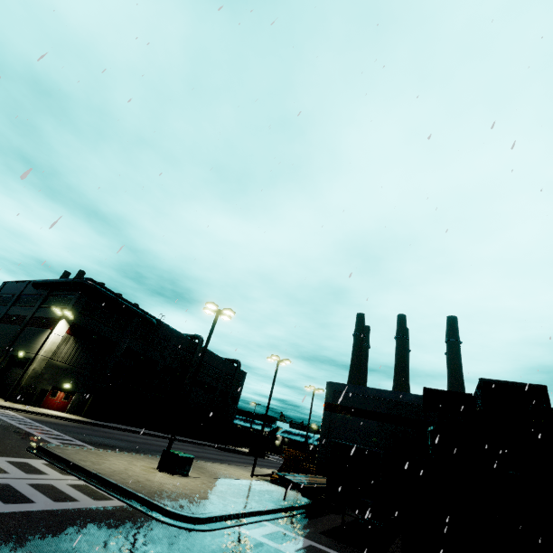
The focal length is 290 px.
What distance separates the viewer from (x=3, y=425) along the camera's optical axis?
722 inches

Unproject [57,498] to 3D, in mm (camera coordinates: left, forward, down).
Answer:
(6933, 9146, 7043)

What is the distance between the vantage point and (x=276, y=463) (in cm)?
5166

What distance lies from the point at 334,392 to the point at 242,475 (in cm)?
1575

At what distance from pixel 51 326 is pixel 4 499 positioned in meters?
32.5

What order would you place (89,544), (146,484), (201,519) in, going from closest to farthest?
(89,544) → (201,519) → (146,484)

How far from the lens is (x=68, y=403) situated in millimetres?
34110

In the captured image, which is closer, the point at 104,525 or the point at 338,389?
the point at 104,525

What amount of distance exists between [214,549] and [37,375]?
1306 inches

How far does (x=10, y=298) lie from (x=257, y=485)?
47.1 m

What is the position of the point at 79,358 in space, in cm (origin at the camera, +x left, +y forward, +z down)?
(2405, 3520, 1004)

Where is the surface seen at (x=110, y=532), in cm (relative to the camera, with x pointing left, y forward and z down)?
(449, 784, 696)

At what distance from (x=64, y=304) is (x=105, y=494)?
3273 centimetres

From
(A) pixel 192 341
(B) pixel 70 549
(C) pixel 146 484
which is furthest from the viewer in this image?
(A) pixel 192 341

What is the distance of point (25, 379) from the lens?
99.7 feet

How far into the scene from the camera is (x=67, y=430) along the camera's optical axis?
76.8 feet

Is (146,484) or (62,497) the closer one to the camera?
(62,497)

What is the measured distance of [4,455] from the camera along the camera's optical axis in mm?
12011

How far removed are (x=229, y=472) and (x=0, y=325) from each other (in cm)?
3945

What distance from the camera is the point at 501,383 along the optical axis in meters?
13.8

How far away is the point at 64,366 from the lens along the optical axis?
3379 cm

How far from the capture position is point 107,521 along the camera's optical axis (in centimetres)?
845

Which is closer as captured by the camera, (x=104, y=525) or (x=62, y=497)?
(x=104, y=525)
